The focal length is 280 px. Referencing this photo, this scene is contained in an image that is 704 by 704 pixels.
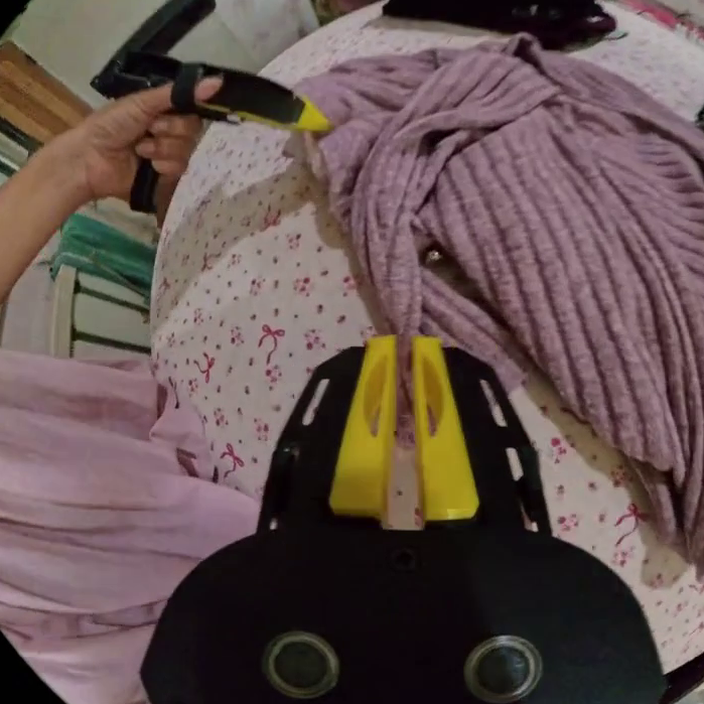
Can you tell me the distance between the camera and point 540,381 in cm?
14.1

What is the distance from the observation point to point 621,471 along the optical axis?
4.36 inches

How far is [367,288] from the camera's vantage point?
19.9cm

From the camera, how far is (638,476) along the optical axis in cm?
10.5

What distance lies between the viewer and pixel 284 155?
0.262 metres
